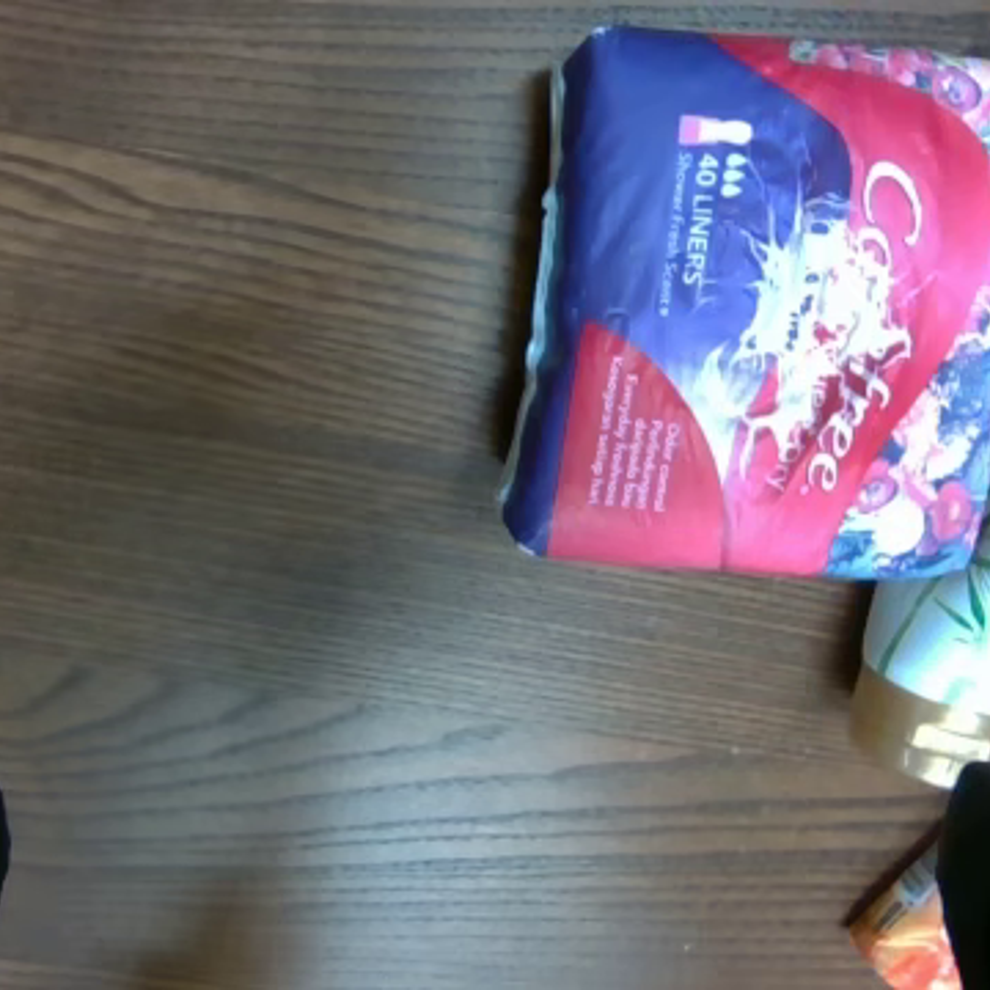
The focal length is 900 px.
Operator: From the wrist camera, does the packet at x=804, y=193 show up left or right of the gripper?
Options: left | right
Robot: right
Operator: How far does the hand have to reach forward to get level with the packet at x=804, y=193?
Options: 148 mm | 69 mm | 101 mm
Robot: 148 mm
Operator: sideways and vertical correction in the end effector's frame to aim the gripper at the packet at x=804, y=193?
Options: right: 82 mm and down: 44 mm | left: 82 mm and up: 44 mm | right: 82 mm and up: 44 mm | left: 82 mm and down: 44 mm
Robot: right: 82 mm and up: 44 mm
